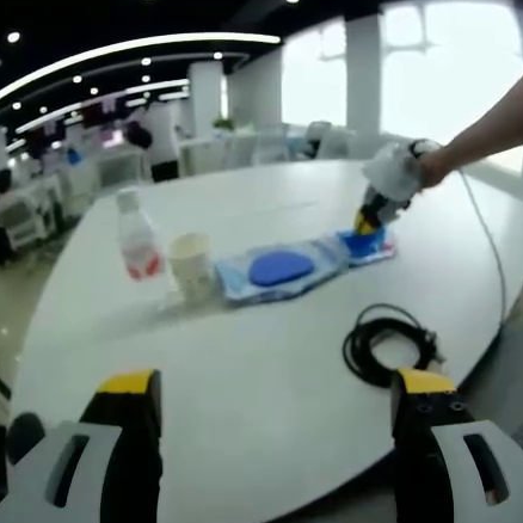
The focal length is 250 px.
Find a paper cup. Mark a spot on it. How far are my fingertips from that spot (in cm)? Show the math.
Where the fingertips would meet: pixel (267, 365), depth ≈ 12.4 cm
Paper cup: pixel (192, 268), depth ≈ 32.3 cm
Forward = object depth - fingertip depth = 32.3 - 12.4 = 19.9 cm
Right of the fingertips ≈ -10.2 cm
Down from the fingertips ≈ -4.9 cm
Distance = sqrt(forward^2 + right^2 + down^2) = sqrt(19.9^2 + (-10.2)^2 + (-4.9)^2) = 22.9 cm
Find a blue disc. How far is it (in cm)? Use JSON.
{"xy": [275, 268], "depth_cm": 41.0}
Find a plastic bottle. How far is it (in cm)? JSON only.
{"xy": [139, 246], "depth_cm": 28.3}
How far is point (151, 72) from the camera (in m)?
4.095
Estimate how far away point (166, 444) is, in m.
0.182
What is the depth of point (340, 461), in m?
0.171
